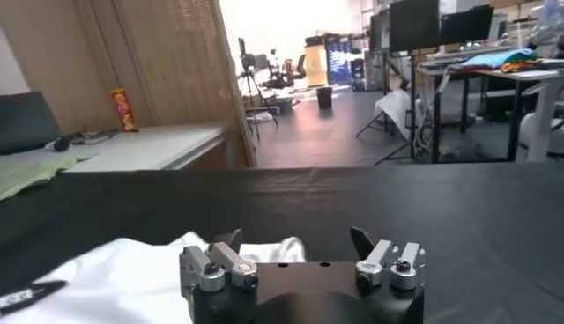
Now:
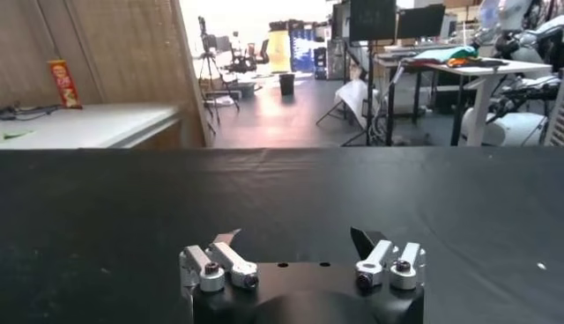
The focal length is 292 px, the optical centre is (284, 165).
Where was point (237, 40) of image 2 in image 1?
[274, 57]
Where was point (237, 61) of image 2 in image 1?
[275, 77]
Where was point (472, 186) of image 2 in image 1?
[550, 208]
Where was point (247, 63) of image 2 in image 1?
[284, 79]
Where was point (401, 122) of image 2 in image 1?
[448, 132]
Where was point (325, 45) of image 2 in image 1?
[362, 56]
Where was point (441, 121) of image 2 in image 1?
[494, 130]
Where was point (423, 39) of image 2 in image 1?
[469, 43]
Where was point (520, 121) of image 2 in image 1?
out of view
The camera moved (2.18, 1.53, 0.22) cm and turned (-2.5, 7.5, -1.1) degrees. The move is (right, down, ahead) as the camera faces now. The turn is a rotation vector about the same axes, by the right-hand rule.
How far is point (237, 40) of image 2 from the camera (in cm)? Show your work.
Same point in image 1: (274, 57)
Lens distortion: small
With the camera's turn undone = (274, 57) rotated by (2.5, -7.5, 1.1) degrees = (237, 40)
Shift in x = 237 − 237 = 0 px, too small to triangulate
Estimated depth ≈ 576.8 cm
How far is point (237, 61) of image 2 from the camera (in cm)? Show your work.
Same point in image 1: (275, 77)
Lens distortion: small
With the camera's turn undone = (275, 77) rotated by (2.5, -7.5, 1.1) degrees = (238, 61)
Shift in x = 238 − 237 = 1 px, too small to triangulate
Estimated depth ≈ 575.2 cm
